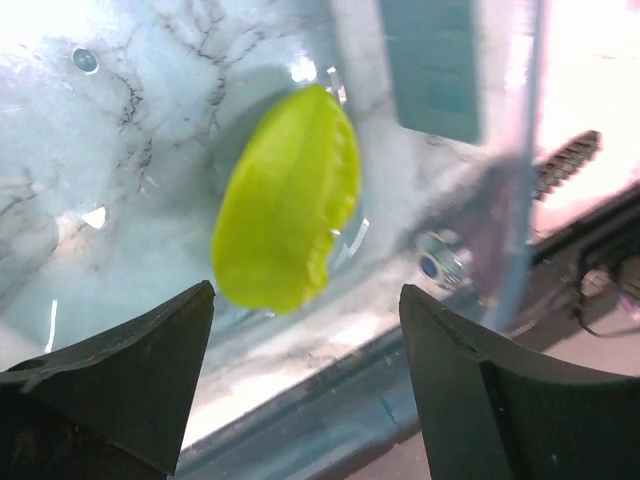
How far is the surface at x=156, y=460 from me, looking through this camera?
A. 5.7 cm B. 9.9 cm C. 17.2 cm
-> B
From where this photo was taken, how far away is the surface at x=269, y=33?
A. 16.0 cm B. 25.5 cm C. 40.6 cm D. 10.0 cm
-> A
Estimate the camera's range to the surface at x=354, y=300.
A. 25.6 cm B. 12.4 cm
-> A
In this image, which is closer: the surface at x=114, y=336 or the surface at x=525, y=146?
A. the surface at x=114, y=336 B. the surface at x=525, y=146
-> A
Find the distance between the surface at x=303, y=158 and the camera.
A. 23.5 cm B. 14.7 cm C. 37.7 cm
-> B
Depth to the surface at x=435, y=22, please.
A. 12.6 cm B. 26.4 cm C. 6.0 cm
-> A
